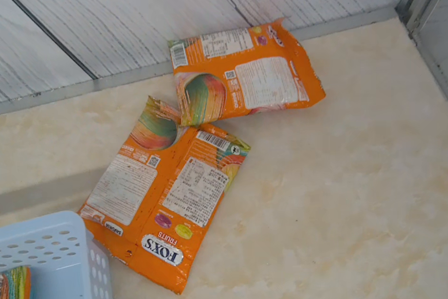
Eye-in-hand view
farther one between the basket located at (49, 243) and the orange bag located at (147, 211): orange bag
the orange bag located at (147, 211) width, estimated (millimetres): 129
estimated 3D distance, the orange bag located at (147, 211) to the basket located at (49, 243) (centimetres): 9.5
